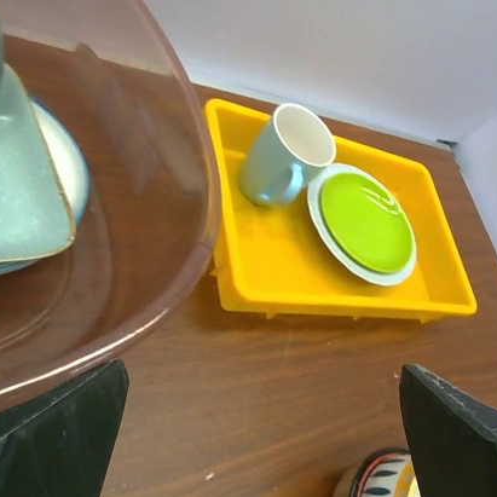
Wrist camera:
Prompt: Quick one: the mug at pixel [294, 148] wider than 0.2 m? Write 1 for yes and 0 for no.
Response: 0

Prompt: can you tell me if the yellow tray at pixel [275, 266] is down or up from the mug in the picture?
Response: down

